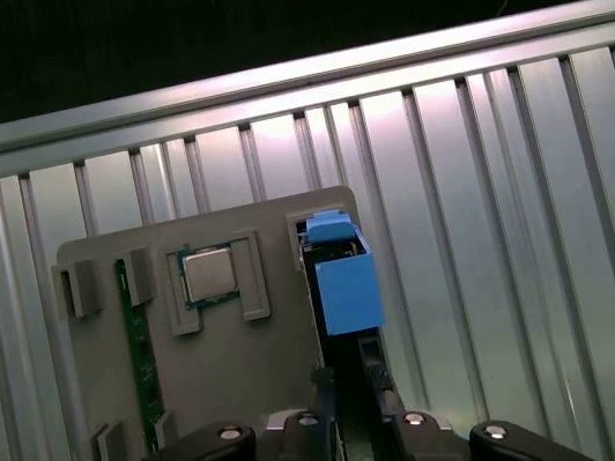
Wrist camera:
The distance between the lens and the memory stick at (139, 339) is 11.5 in.
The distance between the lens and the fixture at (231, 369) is 12.1 in.
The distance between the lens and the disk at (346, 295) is 6.4 in.
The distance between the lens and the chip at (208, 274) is 11.8 in.
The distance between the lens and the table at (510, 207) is 12.8 in.
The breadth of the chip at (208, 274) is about 1.2 in.
